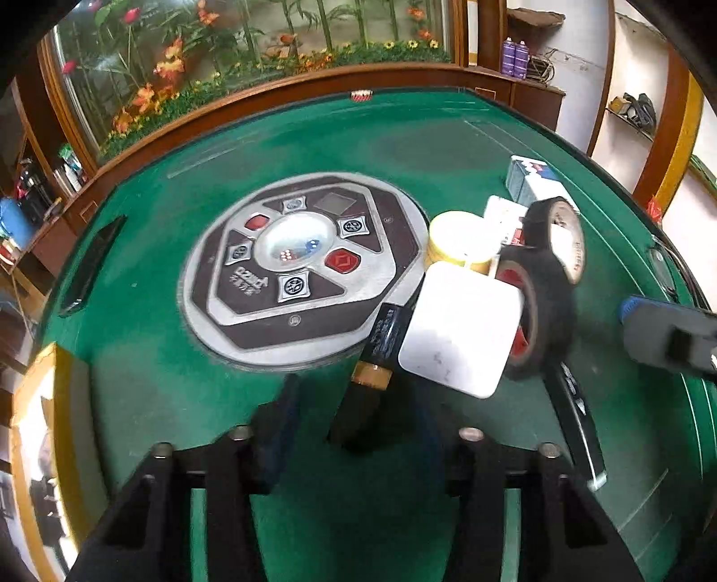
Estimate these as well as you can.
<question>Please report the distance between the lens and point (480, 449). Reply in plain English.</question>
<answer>Point (480, 449) appears at a camera distance of 7 centimetres.</answer>
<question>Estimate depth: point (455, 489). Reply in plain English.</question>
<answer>Point (455, 489) has a depth from the camera of 6 centimetres.</answer>
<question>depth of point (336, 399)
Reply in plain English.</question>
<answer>From the viewpoint of this photo, point (336, 399) is 13 centimetres away.</answer>
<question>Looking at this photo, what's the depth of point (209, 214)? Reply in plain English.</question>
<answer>In this image, the depth of point (209, 214) is roughly 24 centimetres.</answer>
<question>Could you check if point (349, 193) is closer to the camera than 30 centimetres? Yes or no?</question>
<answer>Yes</answer>
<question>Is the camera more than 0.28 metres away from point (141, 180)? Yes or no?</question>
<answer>Yes</answer>
